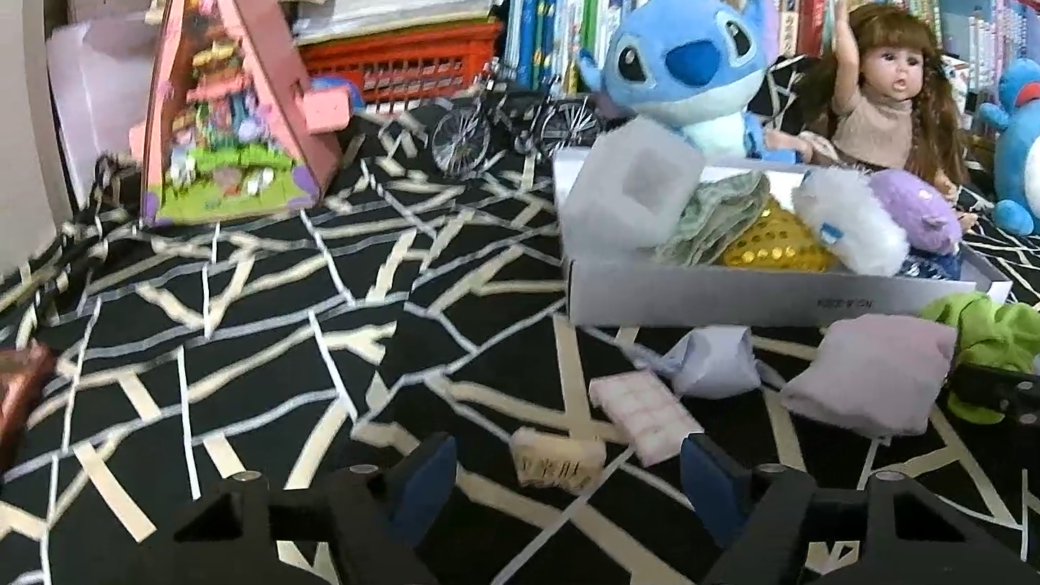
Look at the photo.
Would the lens need a longer focus distance for the small white labelled packet near (556, 465) than for the pink toy house? No
In a camera frame with z pointing forward, is the z-offset from the small white labelled packet near (556, 465) to the toy bicycle negative or positive? Positive
If the photo were rotated a quarter turn counterclockwise, would the pink toy house end up nearer the bottom or top? Bottom
Imagine showing someone this image flipped left-to-right; which object would they see farther left, the toy bicycle or the pink toy house? The toy bicycle
